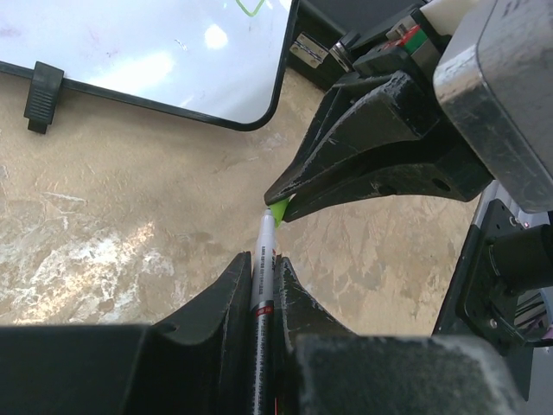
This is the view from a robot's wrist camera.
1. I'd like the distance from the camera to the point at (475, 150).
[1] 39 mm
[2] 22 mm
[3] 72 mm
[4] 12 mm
[3] 72 mm
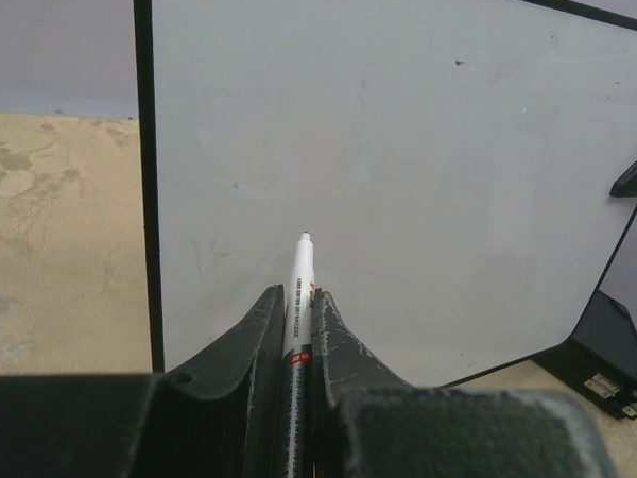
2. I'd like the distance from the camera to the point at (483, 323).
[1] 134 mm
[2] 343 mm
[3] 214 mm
[2] 343 mm
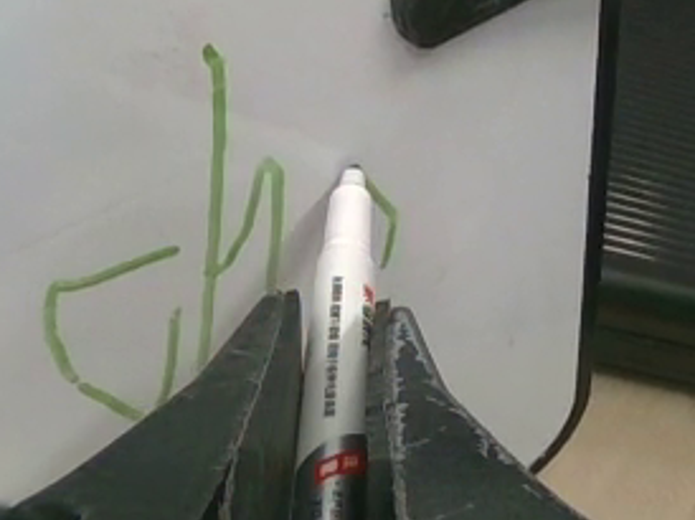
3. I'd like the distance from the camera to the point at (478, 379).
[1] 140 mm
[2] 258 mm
[2] 258 mm
